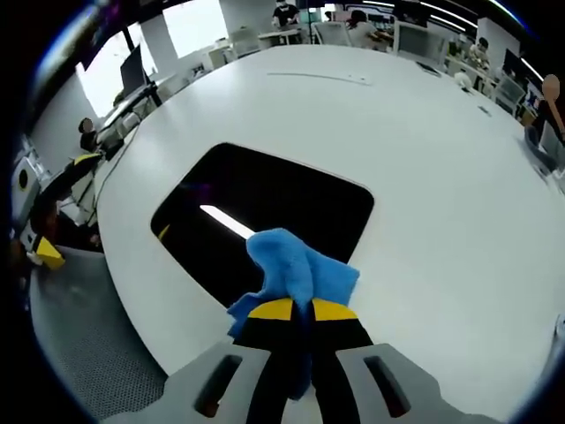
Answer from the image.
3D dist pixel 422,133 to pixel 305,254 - 260 millimeters
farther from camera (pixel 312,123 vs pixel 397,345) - pixel 312,123
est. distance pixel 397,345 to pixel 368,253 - 85 millimeters
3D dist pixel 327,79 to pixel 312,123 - 218 millimeters
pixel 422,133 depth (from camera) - 216 millimeters
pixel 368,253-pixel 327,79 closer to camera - pixel 368,253
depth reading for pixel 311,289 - 110 millimeters
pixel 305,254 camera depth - 123 millimeters
